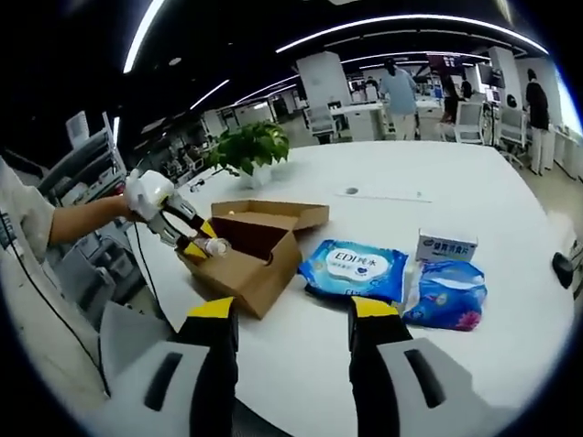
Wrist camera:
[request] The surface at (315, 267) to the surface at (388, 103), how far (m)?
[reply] The distance is about 2.842 m.
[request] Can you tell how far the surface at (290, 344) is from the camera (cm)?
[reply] It's roughly 26.2 cm from the lens.
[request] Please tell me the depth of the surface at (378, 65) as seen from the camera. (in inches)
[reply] About 162.2 in from the camera.
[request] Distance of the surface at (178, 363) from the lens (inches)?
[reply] Close to 1.7 in.
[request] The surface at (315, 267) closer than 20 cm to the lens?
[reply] No
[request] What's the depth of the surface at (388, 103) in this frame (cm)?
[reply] Around 214.6 cm.
